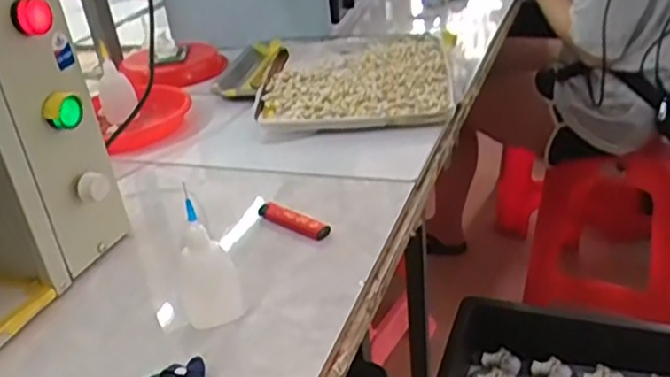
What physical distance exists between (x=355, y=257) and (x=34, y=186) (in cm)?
26.9

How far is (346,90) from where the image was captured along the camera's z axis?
84.4 centimetres

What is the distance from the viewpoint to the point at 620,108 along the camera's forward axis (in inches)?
48.36

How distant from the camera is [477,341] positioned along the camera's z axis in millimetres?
902

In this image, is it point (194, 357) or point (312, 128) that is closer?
point (194, 357)

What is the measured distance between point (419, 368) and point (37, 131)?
0.850 m

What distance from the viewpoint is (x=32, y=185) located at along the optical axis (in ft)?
1.736

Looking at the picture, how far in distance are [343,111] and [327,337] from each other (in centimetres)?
37.7

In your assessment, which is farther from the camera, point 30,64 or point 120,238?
point 120,238

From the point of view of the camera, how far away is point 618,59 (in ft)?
3.875

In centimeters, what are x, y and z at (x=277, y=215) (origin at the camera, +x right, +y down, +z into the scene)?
(-5.4, 2.5, 62.5)

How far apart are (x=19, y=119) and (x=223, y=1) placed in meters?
0.618

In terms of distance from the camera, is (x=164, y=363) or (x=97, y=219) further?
(x=97, y=219)

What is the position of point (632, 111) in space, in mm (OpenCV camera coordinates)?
(554, -144, 1244)

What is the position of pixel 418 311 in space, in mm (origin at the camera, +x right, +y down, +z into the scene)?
(143, 210, 1142)

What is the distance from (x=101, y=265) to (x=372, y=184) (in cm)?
27.2

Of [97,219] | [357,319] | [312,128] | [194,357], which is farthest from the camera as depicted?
[312,128]

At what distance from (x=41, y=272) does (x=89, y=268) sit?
54mm

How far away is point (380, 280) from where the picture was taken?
0.554 m

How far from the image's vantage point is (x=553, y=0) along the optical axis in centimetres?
125.1

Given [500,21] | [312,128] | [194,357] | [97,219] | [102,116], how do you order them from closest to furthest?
[194,357] < [97,219] < [312,128] < [102,116] < [500,21]

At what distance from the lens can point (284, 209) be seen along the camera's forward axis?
0.627 metres

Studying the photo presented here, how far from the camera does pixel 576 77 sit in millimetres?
1296
